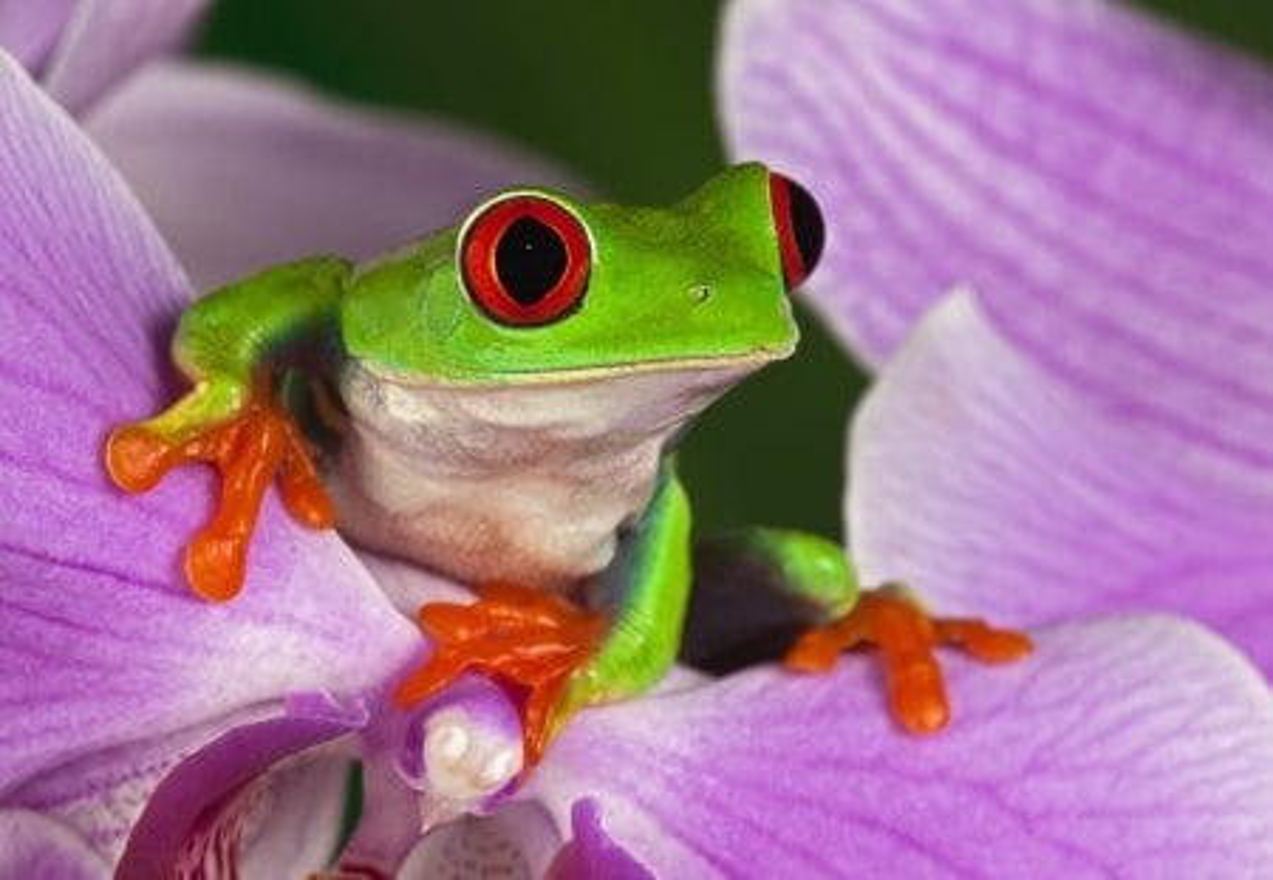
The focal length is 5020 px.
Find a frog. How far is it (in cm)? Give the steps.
Pixel: (530, 434)
Endpoints: (173, 357), (1022, 638)
Span in pixels = √((1022 - 173)² + (638 - 357)²) = 894 px
Physical span ≈ 4.5 cm
Distance = focal length × physical span / span in pixels = 5020 × 4.5 / 894 = 25.3 cm
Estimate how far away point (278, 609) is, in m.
0.26
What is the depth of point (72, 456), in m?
0.25
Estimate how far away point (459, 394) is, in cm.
24.5
